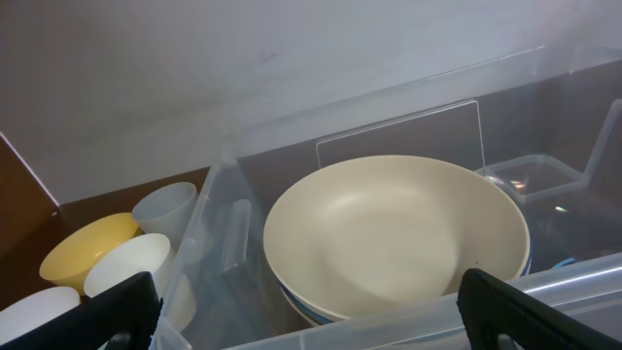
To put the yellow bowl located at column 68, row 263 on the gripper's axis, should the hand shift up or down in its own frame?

Down.

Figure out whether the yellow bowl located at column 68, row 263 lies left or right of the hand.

Left.

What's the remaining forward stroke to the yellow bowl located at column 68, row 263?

Around 0.239 meters.

